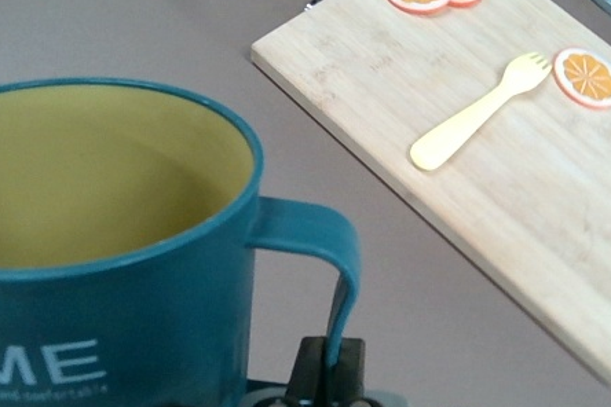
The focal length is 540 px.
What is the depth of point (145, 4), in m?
0.389
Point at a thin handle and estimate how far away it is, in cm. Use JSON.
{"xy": [435, 147], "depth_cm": 35.8}
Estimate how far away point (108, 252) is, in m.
0.161
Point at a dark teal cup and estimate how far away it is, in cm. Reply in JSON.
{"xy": [95, 217], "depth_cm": 15.5}
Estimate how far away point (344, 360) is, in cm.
14.6
